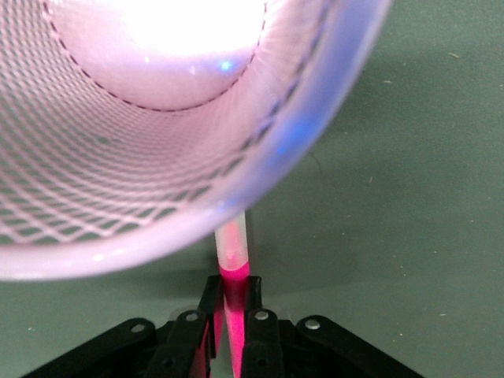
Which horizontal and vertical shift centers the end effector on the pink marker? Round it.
Left by 0 cm / up by 4 cm.

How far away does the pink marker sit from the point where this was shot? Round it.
Around 15 cm.

